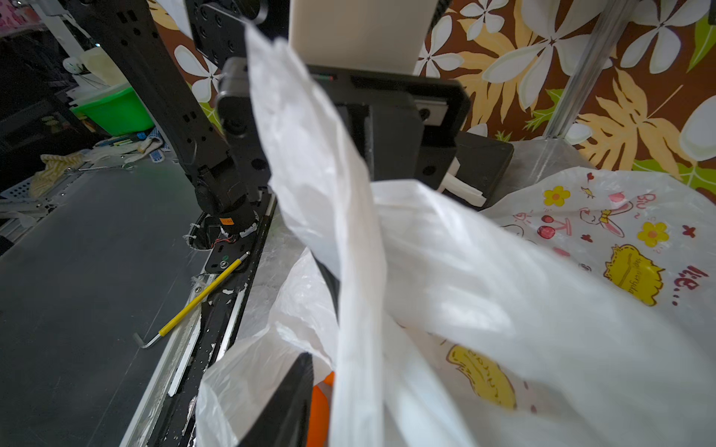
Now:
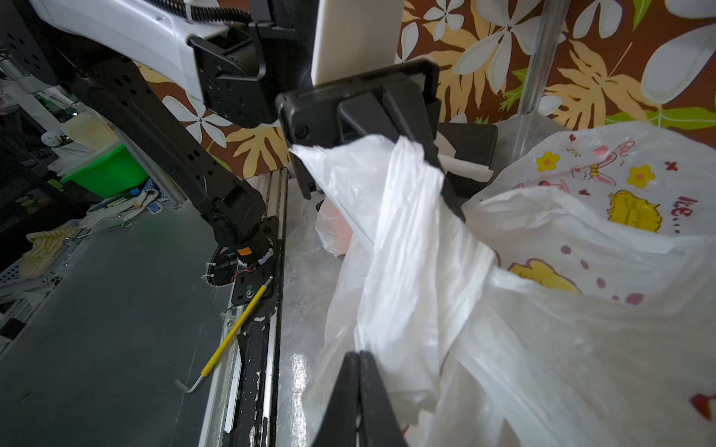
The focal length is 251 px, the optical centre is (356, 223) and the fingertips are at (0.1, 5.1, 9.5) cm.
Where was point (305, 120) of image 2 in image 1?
[243, 112]
